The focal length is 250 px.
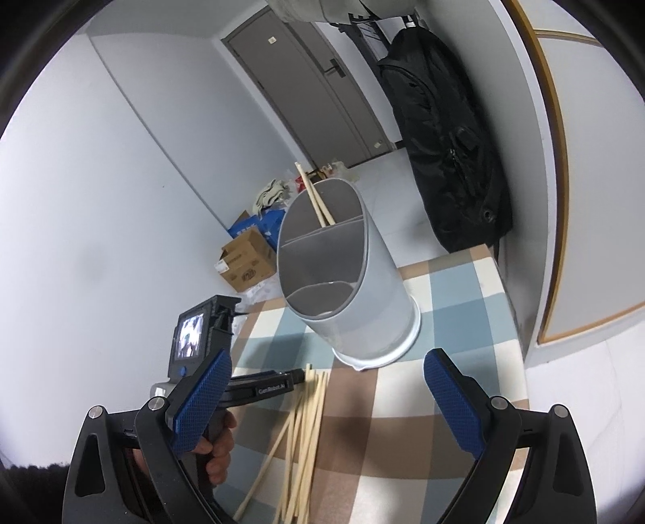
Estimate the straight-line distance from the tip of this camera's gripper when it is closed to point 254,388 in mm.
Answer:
106

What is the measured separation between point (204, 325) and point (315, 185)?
0.569ft

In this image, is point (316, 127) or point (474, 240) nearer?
point (474, 240)

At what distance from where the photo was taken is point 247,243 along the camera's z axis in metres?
1.114

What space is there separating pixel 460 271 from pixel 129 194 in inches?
51.67

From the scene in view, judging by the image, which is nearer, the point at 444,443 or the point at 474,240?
the point at 444,443

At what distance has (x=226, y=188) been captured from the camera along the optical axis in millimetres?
1445

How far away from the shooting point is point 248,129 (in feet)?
5.763

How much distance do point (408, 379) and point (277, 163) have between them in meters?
2.208

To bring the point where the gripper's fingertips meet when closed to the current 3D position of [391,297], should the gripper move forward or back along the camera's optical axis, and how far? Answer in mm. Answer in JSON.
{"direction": "forward", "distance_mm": 89}

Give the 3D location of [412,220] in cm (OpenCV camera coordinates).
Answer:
(41.0, -29.5, 116.3)

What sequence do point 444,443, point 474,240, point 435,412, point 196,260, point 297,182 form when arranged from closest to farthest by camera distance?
point 444,443 < point 435,412 < point 474,240 < point 196,260 < point 297,182

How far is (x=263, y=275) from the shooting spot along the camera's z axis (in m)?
1.218

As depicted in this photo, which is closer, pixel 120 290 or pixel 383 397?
pixel 383 397

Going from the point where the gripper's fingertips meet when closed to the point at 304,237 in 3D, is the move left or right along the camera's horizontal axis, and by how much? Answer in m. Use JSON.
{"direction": "left", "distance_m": 0.027}

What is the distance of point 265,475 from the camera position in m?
0.215

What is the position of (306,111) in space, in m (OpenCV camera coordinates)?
(-0.227, -1.644, 2.014)

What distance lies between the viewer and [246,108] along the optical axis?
1.780 metres

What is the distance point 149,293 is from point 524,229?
50.15 inches

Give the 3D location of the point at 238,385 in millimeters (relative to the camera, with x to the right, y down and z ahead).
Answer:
(-75, 86, 182)

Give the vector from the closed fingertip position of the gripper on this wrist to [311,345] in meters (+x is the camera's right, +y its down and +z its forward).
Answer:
(-0.027, 0.055, 0.210)

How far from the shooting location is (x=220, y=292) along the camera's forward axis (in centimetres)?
125.2

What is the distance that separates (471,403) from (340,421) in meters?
0.201

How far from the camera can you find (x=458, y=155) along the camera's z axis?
0.304 m

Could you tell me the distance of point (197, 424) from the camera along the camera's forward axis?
0.233 ft

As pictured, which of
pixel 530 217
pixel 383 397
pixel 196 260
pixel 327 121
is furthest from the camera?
pixel 327 121

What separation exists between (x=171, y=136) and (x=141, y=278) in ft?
2.930
